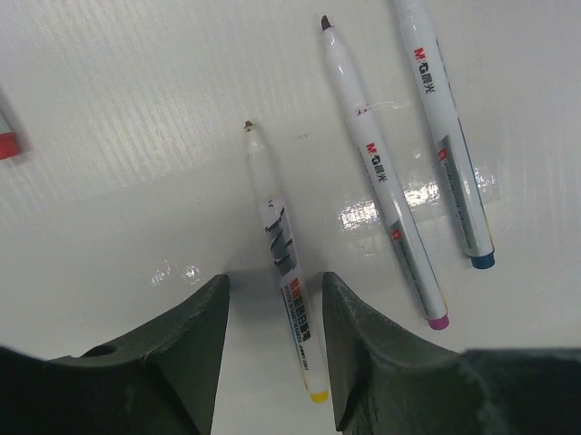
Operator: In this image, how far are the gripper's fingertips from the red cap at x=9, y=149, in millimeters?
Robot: 108 mm.
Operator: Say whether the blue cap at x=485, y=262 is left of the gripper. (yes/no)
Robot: No.
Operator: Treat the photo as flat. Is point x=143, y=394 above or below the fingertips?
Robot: Below.
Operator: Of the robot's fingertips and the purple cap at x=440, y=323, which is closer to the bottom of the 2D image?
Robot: The purple cap at x=440, y=323.
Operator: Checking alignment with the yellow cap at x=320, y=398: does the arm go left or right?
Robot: Right.
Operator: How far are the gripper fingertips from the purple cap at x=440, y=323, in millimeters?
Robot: 74 mm.
